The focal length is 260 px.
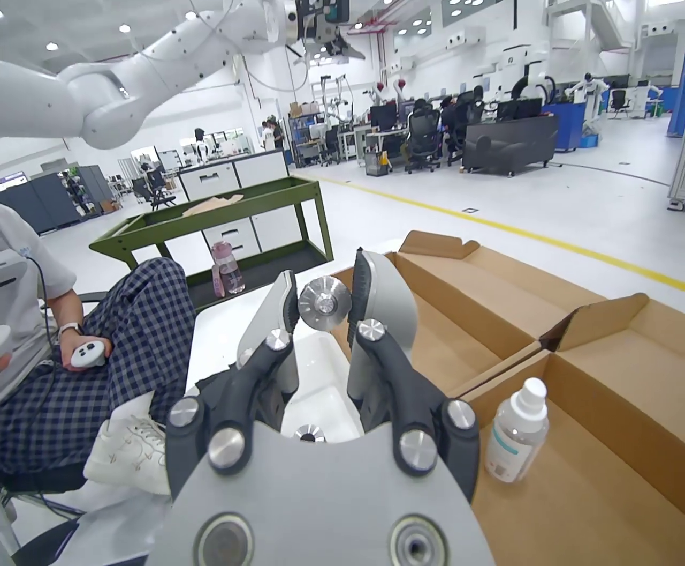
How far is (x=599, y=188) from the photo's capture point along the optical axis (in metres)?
2.379

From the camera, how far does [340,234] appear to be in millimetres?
2464

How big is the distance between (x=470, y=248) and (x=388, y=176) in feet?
13.734

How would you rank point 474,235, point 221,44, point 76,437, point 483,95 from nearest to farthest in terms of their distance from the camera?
point 221,44, point 76,437, point 474,235, point 483,95

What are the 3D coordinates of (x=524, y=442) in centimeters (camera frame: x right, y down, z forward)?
(15.8, 13.6, 19.5)

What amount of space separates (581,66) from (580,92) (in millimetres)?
1284

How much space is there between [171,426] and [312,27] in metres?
0.641

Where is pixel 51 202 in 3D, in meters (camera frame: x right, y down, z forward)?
(-5.250, -1.362, 4.494)

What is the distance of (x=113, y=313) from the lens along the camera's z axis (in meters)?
0.602

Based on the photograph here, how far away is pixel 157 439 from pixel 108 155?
23.405ft

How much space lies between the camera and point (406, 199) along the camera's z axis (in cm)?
307.3

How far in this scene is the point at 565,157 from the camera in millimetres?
3691

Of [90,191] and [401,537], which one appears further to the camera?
[90,191]

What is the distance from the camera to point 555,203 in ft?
7.287

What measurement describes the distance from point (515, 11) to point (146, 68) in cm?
708.0

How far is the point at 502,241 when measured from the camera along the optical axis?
1.795 meters

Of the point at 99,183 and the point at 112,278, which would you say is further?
the point at 99,183

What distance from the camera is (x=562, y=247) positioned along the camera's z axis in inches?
62.95

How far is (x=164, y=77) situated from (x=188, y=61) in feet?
0.164

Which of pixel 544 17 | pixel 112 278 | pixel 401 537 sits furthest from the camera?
pixel 544 17

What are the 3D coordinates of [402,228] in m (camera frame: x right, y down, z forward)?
(0.648, -0.432, 2.357)

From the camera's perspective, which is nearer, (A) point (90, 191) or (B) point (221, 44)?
(B) point (221, 44)

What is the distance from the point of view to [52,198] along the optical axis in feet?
14.719
